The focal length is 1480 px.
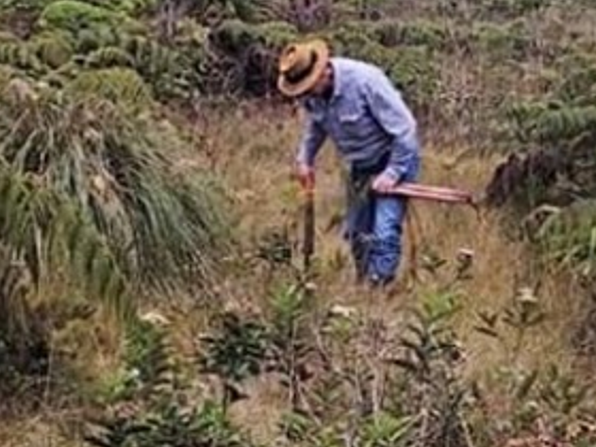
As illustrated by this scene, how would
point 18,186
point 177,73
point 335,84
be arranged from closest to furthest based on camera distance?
point 18,186, point 335,84, point 177,73

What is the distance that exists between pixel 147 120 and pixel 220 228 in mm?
917

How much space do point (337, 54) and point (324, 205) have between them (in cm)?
473

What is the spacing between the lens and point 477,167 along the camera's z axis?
8602 millimetres

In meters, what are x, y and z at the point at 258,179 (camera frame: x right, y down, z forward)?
(-0.22, -0.24, 8.27)

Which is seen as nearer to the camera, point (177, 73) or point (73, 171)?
point (73, 171)

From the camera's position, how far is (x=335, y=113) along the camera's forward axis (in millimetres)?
6621

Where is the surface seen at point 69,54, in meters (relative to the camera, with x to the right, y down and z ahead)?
(-1.45, -1.07, 9.40)

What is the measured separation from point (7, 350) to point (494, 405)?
162 centimetres

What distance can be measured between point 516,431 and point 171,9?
9.02 metres

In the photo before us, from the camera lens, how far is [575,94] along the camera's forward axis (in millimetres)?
8670

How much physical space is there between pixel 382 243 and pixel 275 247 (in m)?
1.09

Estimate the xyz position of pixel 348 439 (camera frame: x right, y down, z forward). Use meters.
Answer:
(0.10, 0.42, 2.94)

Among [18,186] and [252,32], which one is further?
[252,32]

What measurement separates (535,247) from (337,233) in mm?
1233

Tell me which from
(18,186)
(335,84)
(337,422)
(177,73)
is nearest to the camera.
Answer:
(337,422)

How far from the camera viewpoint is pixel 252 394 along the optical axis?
3.95m

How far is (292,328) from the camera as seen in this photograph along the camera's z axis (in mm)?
3480

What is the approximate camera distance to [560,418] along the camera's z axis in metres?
3.33

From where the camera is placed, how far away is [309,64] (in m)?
6.51

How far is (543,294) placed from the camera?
553cm

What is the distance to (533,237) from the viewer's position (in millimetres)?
6216
